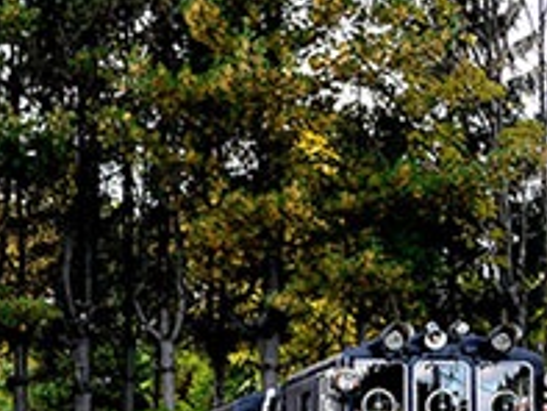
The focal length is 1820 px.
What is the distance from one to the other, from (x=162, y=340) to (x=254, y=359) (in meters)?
9.71

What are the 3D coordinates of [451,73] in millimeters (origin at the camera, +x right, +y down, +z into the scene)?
(3179, -2369, 33240)

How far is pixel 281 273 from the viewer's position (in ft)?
108

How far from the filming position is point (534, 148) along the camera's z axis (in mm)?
32261

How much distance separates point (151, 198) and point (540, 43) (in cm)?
772

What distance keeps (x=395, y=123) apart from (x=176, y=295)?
5.43 m

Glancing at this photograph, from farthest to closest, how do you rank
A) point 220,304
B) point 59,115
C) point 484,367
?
1. point 220,304
2. point 59,115
3. point 484,367

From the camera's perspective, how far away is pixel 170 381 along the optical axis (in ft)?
112

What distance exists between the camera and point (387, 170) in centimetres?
3245

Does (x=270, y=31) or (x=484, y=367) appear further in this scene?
(x=270, y=31)

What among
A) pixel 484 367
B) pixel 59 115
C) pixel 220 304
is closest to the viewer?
pixel 484 367

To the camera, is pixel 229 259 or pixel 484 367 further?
pixel 229 259

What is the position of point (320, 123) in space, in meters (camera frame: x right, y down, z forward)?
(0.82, -1.44, 32.30)

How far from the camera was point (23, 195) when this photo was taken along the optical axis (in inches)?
1384

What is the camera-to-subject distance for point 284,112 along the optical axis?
3143 centimetres

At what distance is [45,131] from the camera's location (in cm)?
3177

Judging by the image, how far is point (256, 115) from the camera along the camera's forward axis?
1240 inches

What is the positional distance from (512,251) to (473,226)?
3.25ft

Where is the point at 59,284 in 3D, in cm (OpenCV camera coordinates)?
(-404, 149, 3418)

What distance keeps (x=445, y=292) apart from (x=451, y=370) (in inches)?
490

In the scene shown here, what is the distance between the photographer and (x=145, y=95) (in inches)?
1218

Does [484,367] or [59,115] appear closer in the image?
[484,367]

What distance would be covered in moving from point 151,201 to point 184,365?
580 inches
